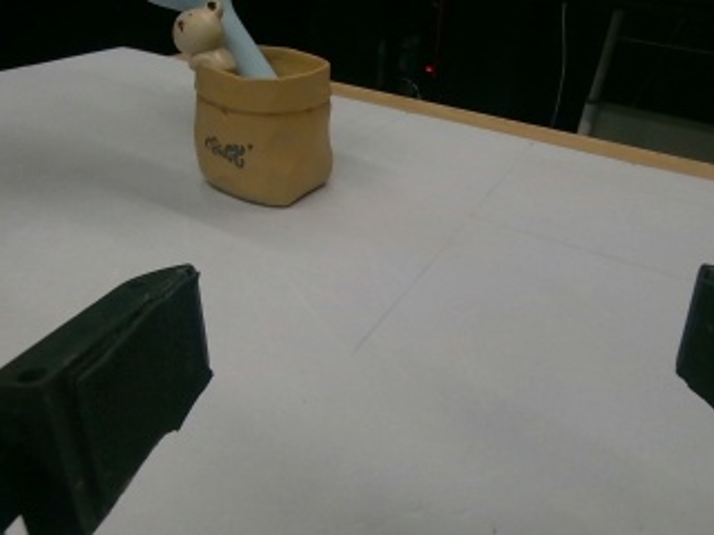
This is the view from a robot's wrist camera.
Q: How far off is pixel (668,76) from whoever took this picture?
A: Approx. 136.4 centimetres.
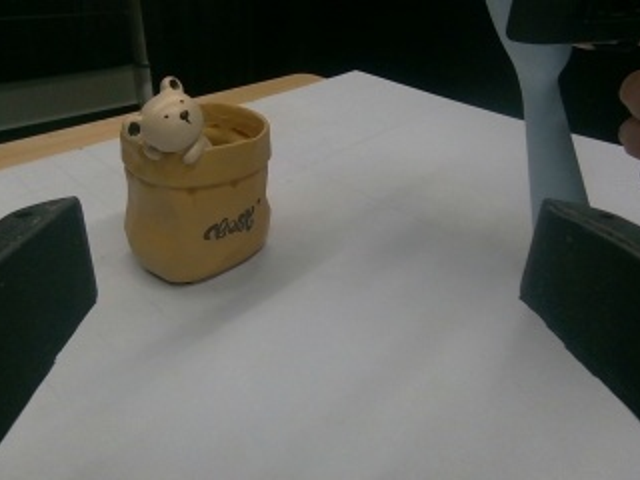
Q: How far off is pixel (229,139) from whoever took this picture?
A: Approx. 25.8 centimetres.
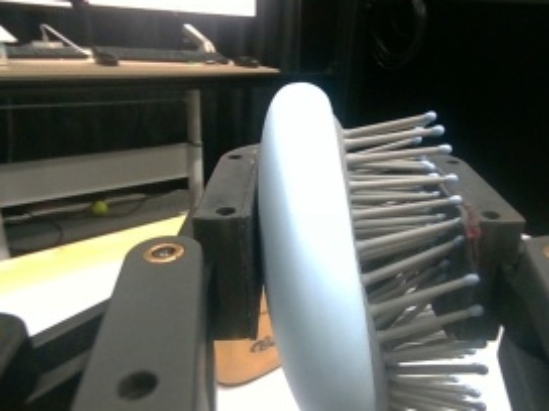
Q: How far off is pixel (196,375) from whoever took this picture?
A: Approx. 5.5 centimetres.
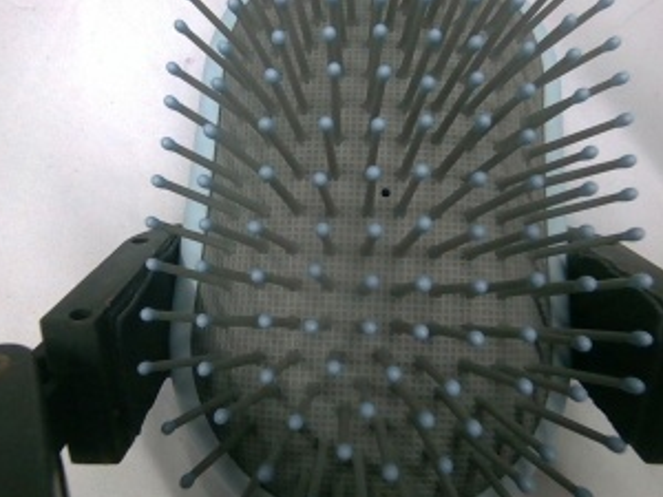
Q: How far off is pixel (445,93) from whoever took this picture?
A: Approx. 7.9 centimetres.
